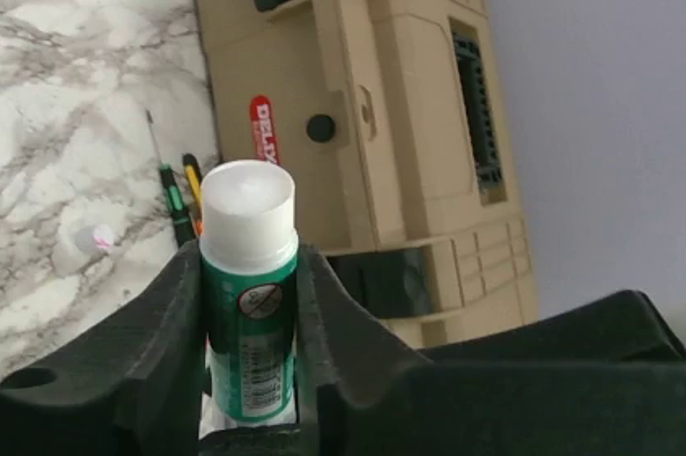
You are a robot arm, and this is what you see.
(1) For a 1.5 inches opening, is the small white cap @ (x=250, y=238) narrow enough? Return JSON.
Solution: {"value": true}
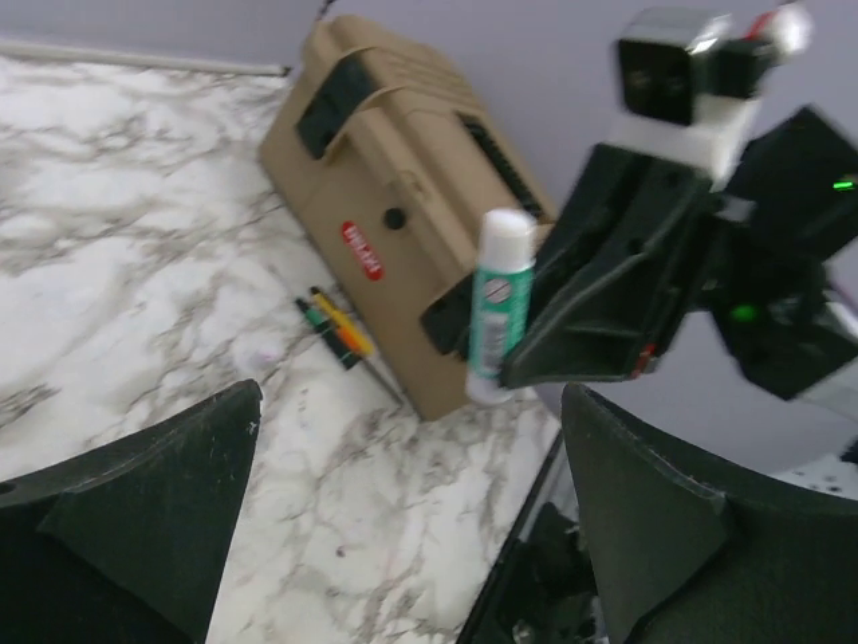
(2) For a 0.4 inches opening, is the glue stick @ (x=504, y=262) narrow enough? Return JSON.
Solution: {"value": false}
